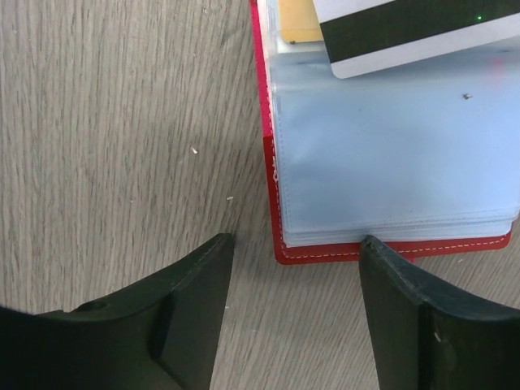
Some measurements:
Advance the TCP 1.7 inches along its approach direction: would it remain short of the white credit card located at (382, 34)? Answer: no
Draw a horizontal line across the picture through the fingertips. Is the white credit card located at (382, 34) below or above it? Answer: above
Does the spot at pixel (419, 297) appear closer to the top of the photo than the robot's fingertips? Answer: no
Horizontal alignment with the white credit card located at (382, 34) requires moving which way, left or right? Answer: right
